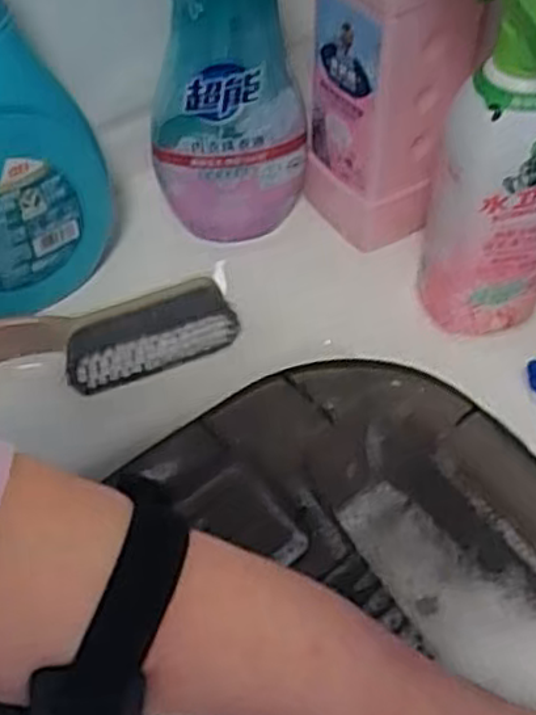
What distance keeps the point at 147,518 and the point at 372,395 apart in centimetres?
21.4

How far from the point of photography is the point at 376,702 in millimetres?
290

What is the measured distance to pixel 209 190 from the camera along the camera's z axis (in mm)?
578

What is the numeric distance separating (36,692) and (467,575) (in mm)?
289

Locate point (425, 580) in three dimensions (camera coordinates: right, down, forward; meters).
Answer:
(0.086, 0.123, 0.503)

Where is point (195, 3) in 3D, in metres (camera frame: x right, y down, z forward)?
(-0.041, -0.202, 0.483)

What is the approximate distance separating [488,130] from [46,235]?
0.262 meters

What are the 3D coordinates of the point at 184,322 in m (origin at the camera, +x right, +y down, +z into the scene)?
(-0.050, -0.021, 0.515)

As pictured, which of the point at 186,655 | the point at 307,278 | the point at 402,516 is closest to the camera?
the point at 186,655

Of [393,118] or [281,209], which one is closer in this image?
[393,118]

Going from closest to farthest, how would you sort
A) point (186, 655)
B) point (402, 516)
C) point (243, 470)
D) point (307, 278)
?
point (186, 655), point (243, 470), point (402, 516), point (307, 278)

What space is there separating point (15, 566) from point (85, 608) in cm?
2.5

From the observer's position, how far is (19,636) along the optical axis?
0.869ft

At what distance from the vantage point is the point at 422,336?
0.562m

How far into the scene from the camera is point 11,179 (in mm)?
485

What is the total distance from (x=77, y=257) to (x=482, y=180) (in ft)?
0.819

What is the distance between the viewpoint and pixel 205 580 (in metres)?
0.287

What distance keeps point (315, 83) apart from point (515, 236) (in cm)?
16.2

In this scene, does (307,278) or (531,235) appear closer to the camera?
(531,235)

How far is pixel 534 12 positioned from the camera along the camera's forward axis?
420 mm

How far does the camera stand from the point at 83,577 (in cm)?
26.8

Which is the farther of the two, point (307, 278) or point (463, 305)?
point (307, 278)

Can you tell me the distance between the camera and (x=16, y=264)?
520mm
